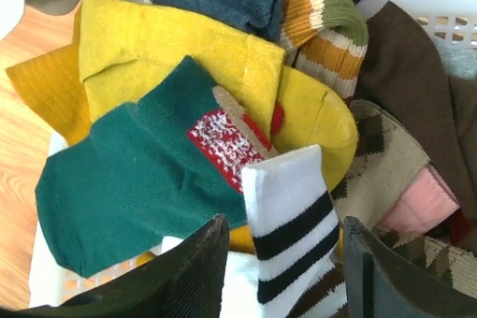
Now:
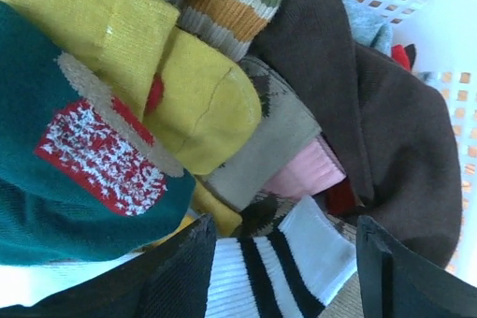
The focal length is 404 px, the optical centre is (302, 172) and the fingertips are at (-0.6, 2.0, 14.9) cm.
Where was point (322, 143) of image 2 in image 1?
[433, 173]
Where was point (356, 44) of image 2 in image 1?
[453, 76]
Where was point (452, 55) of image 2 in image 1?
out of view
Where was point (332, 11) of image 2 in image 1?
[422, 49]
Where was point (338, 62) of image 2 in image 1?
[434, 91]
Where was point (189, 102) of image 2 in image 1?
[301, 124]
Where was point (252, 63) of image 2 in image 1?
[367, 105]
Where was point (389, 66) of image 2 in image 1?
out of view
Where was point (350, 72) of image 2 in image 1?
[444, 97]
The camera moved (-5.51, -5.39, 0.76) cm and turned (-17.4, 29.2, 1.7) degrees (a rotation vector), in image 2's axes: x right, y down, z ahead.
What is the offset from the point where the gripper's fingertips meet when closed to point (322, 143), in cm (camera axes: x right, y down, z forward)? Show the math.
Match in image 1: (433, 173)
Lens distortion: small
Without the rotation = (433, 173) rotated by (17.4, -29.2, -1.7) degrees = (219, 45)
Parallax in x = 219 - 322 = -103 px
Pixels from centre = 219 - 302 = -83 px
Depth = (focal length * move right - pixels from centre * move ahead) / parallax = (404 * (-5.51) - (-83) * 0.76) / (-103) = (-2226.04 - (-63.08)) / (-103) = -2162.96 / (-103) = 21.0 cm
Right of the camera = (x - centre x) * depth / focal length = (322 - 302) * 21.0 / 404 = 1.0 cm
Down from the camera = (y - centre y) * depth / focal length = (143 - 172) * 21.0 / 404 = -1.5 cm
Offset = (right, down, depth) - fingertips = (1.0, -1.5, 21.0) - (-0.6, 2.0, 14.9) = (1.6, -3.5, 6.1) cm
Between the fingers? no
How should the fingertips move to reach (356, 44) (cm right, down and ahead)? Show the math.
Match in image 1: (453, 76)
Lens distortion: small
Without the rotation = (453, 76) rotated by (17.4, -29.2, -1.7) degrees = (239, -63)
Parallax in x = 239 - 356 = -117 px
Pixels from centre = 239 - 302 = -63 px
Depth = (focal length * move right - pixels from centre * move ahead) / parallax = (404 * (-5.51) - (-63) * 0.76) / (-117) = (-2226.04 - (-47.88)) / (-117) = -2178.16 / (-117) = 18.6 cm
Right of the camera = (x - centre x) * depth / focal length = (356 - 302) * 18.6 / 404 = 2.5 cm
Down from the camera = (y - centre y) * depth / focal length = (44 - 172) * 18.6 / 404 = -5.9 cm
Offset = (right, down, depth) - fingertips = (2.5, -5.9, 18.6) - (-0.6, 2.0, 14.9) = (3.1, -7.9, 3.7) cm
Between the fingers? no
